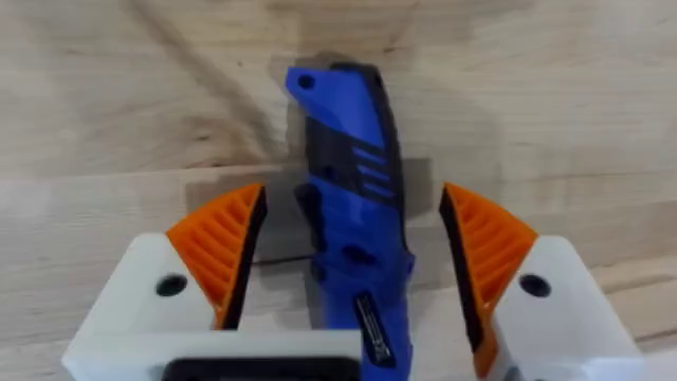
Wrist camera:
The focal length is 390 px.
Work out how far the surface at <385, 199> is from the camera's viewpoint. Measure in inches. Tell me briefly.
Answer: It's roughly 7.1 inches from the lens.
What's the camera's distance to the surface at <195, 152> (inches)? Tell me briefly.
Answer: Approximately 7.7 inches.
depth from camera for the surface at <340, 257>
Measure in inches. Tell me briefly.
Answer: That's 7.3 inches.
